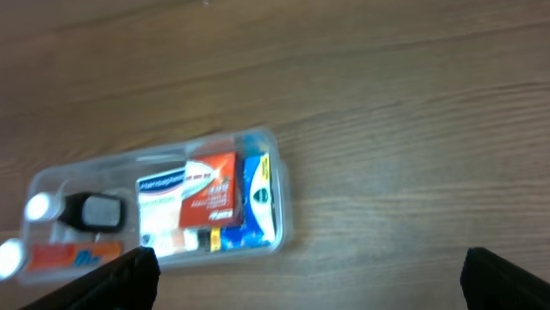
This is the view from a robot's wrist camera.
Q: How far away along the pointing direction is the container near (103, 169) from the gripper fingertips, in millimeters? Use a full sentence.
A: Depth-wise, along the approach, the container near (103, 169) lies in front of the fingers by 314 mm.
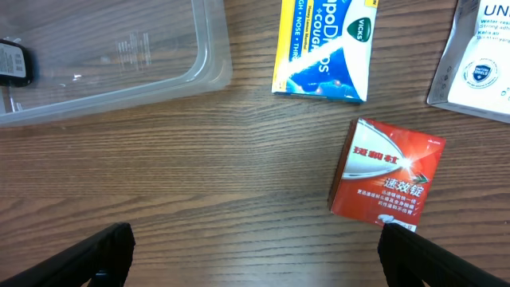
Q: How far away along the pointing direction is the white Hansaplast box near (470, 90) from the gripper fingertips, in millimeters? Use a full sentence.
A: Depth-wise, along the approach, the white Hansaplast box near (470, 90) lies in front of the fingers by 121 mm.
